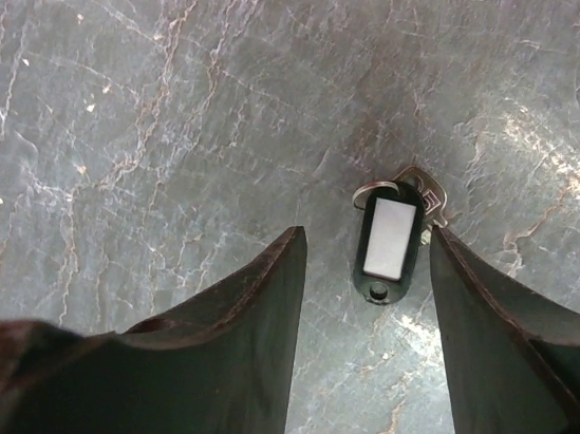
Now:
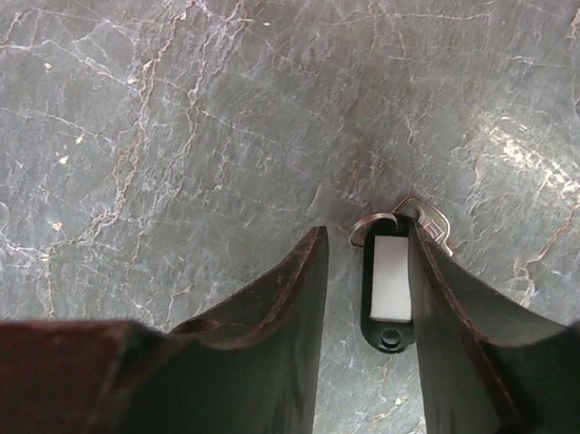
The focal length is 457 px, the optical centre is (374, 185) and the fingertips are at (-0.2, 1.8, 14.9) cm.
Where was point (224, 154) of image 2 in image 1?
[240, 113]
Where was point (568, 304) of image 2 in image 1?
[552, 279]
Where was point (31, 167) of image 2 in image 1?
[60, 112]
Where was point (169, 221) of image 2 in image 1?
[185, 172]
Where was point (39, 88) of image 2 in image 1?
[71, 37]
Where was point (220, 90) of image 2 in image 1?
[240, 52]
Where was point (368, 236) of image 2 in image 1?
[369, 200]
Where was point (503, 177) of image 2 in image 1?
[501, 155]
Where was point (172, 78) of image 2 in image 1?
[196, 37]
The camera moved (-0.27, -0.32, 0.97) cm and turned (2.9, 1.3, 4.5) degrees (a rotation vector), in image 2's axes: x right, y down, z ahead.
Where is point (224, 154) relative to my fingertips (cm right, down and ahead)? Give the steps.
Match in image 1: (240, 113)
Lens distortion: small
Corrected for the turn = (240, 113) rotated by (-2.9, -1.3, -4.5) degrees = (225, 147)
Disparity in y = 147 - 154 = -7 px, too small to triangulate
Depth ≈ 16.3 cm
Right of the camera = (x - centre x) * depth / focal length = (224 - 374) * 16.3 / 457 = -5.4 cm
Down from the camera = (y - centre y) * depth / focal length = (154 - 185) * 16.3 / 457 = -1.1 cm
Offset = (right, down, depth) - fingertips = (-5.4, -1.1, 16.3) - (-0.2, 1.8, 14.9) = (-5.2, -2.9, 1.4) cm
Between the fingers? no
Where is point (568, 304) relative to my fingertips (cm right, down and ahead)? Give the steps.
Match in image 1: (552, 279)
Lens distortion: small
Corrected for the turn = (552, 279) rotated by (-2.9, -1.3, -4.5) degrees = (550, 288)
Disparity in x = 550 - 568 = -18 px
Pixels from centre = 550 - 374 = 176 px
Depth = (focal length * move right - pixels from centre * move ahead) / disparity = (457 * (-0.27) - 176 * 0.97) / (-18) = (-123.39 - 170.72) / (-18) = -294.11 / (-18) = 16.3 cm
Right of the camera = (x - centre x) * depth / focal length = (568 - 374) * 16.3 / 457 = 6.9 cm
Down from the camera = (y - centre y) * depth / focal length = (304 - 185) * 16.3 / 457 = 4.2 cm
Offset = (right, down, depth) - fingertips = (6.9, 4.2, 16.3) - (-0.2, 1.8, 14.9) = (7.1, 2.4, 1.4) cm
Between the fingers? no
